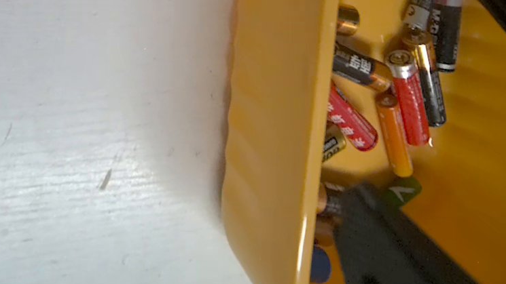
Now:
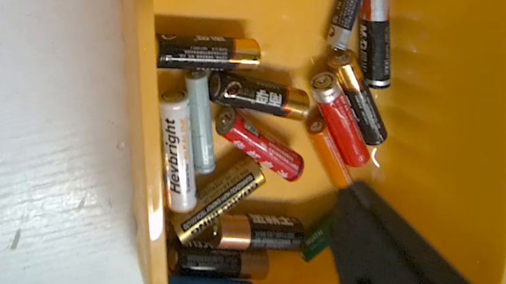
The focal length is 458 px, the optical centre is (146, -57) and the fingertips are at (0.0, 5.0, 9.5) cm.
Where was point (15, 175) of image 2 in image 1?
[115, 112]
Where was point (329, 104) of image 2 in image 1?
[404, 80]
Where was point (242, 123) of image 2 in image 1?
[334, 85]
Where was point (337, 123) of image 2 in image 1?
[408, 99]
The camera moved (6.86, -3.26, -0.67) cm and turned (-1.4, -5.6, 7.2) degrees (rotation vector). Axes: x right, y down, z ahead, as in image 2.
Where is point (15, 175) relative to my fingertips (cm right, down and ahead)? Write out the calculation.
Same point in image 1: (115, 112)
Lens distortion: small
With the camera's turn undone = (115, 112) rotated by (1.4, 5.6, -7.2) degrees = (180, 99)
Shift in x = 180 − 15 = 165 px
Pixels from centre = 180 − 146 = 34 px
Depth = (focal length × move right − pixels from centre × move ahead) / shift = (458 × 6.86 − 34 × (-0.67)) / 165 = (3141.88 − (-22.78)) / 165 = 3164.66 / 165 = 19.2 cm
Right of the camera ≈ -5.5 cm
Down from the camera ≈ 9.2 cm
Offset = (right, down, depth) − fingertips = (-5.5, 9.2, 19.2) − (0.0, 5.0, 9.5) = (-5.5, 4.2, 9.7) cm
Between the fingers? no
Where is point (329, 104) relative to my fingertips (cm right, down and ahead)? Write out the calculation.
Same point in image 1: (404, 80)
Lens distortion: small
With the camera's turn undone = (404, 80) rotated by (1.4, 5.6, -7.2) degrees = (480, 38)
Shift in x = 480 − 329 = 151 px
Pixels from centre = 480 − 146 = 334 px
Depth = (focal length × move right − pixels from centre × move ahead) / shift = (458 × 6.86 − 334 × (-0.67)) / 151 = (3141.88 − (-223.78)) / 151 = 3365.66 / 151 = 22.3 cm
Right of the camera ≈ 8.9 cm
Down from the camera ≈ 7.4 cm
Offset = (right, down, depth) − fingertips = (8.9, 7.4, 22.3) − (0.0, 5.0, 9.5) = (8.9, 2.4, 12.8) cm
Between the fingers? no
